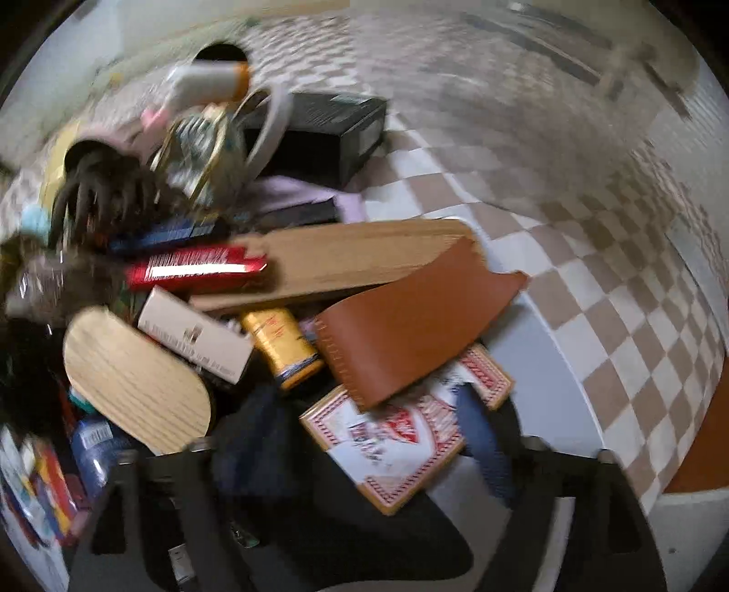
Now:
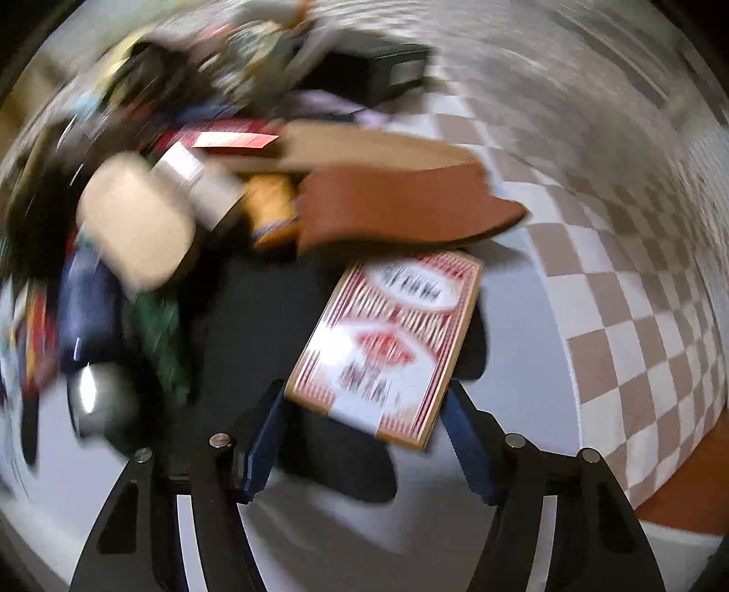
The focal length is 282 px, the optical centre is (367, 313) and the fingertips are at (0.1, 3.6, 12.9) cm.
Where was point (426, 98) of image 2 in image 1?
[392, 160]
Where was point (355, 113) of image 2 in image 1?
[330, 202]
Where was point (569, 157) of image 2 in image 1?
[537, 185]
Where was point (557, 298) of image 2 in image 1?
[566, 347]
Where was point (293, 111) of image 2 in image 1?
[261, 208]
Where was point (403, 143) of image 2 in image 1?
[393, 235]
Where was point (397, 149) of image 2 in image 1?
[389, 245]
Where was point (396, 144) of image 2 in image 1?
[387, 238]
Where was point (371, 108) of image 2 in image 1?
[343, 189]
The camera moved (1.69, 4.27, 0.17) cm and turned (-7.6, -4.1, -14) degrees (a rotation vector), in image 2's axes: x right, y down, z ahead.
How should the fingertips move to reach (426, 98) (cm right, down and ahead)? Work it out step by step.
Same point in image 1: (392, 160)
Lens distortion: too large to triangulate
Depth by eye ≈ 19.2 cm
Right of the camera ≈ 5.2 cm
Down from the camera ≈ -19.1 cm
Offset = (right, down, depth) - fingertips = (5.2, -19.1, 19.2) - (0.1, 3.6, 12.9) = (5.1, -22.7, 6.3) cm
Is that point where the fingertips would close? no
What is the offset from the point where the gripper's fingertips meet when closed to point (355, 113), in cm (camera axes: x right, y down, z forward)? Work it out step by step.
Same point in image 1: (330, 202)
Lens distortion: too large to triangulate
Depth by eye ≈ 16.7 cm
Right of the camera ≈ -0.9 cm
Down from the camera ≈ -14.5 cm
Offset = (right, down, depth) - fingertips = (-0.9, -14.5, 16.7) - (0.1, 3.6, 12.9) = (-1.0, -18.1, 3.8) cm
Is that point where the fingertips would close? no
